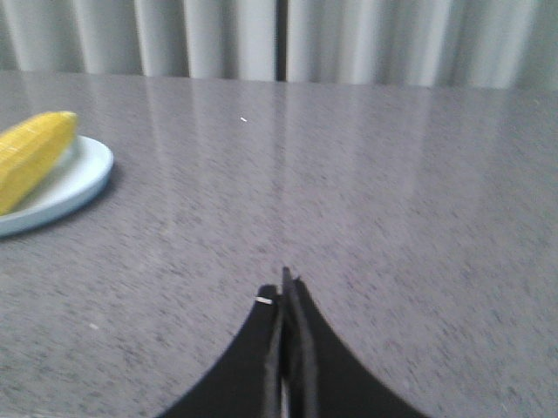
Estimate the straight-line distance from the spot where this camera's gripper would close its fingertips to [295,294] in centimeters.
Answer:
1.6

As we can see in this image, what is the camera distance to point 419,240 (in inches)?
12.97

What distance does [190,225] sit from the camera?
0.348m

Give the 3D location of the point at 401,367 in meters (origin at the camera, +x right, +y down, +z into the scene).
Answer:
(0.067, 0.090, 0.231)

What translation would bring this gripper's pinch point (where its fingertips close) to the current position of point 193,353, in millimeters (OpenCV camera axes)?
(-49, 54, 123)

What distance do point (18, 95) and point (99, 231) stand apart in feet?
1.489

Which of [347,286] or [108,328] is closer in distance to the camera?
[108,328]

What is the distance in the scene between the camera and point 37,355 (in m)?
0.238

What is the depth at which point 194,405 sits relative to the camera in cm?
6.4

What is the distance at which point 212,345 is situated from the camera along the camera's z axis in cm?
24.4

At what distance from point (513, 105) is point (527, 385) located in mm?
500

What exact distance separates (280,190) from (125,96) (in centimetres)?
38.2

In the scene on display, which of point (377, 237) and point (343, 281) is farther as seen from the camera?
point (377, 237)

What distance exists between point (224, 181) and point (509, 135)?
34.9 centimetres

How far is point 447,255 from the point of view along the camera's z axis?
12.38 inches

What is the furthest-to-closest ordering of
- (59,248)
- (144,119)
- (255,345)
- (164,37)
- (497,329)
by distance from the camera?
1. (164,37)
2. (144,119)
3. (59,248)
4. (497,329)
5. (255,345)

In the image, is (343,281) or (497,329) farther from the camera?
(343,281)

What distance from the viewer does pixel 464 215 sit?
0.362m

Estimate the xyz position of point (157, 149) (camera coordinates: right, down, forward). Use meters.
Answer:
(-0.134, -0.056, 0.485)

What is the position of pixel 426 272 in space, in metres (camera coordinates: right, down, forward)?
(0.104, 0.051, 0.298)

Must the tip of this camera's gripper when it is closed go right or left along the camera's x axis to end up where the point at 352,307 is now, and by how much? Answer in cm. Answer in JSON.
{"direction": "right", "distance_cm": 4.5}

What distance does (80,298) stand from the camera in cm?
27.7

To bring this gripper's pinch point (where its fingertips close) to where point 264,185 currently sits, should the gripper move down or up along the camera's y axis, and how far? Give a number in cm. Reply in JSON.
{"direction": "up", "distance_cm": 4.5}

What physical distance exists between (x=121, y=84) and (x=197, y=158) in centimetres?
34.4

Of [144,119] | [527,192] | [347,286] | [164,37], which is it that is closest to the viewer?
[347,286]

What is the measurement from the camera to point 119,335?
250 mm

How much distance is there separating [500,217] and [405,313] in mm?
152
